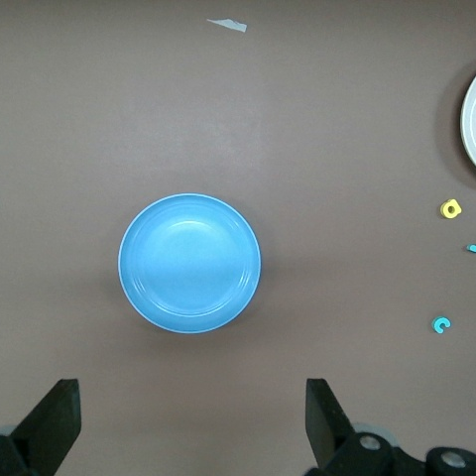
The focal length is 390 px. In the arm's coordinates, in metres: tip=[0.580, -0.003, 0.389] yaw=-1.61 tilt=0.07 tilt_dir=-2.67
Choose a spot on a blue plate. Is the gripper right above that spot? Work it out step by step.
Blue plate: pixel (189, 260)
Going straight down, the gripper lands at: (202, 246)
Error right in the picture ≈ -0.018 m
Error up in the picture ≈ -0.021 m
Picture right, in the arm's axes = (cos(yaw), sin(yaw)) = (cos(-1.61), sin(-1.61)) = (-0.039, -0.999)
Picture up, in the arm's axes = (-sin(yaw), cos(yaw)) = (0.999, -0.039)
Move = error right · picture right + error up · picture up = -0.018 · (-0.039, -0.999) + (-0.021) · (0.999, -0.039) = (-0.020, 0.019) m
Target = tip + move = (0.580, -0.003) + (-0.020, 0.019) = (0.560, 0.016) m
Length of the move = √((-0.020)² + 0.019²) = 0.028 m
Lined up (within 0.02 m)? 0.028 ≥ 0.02, so no
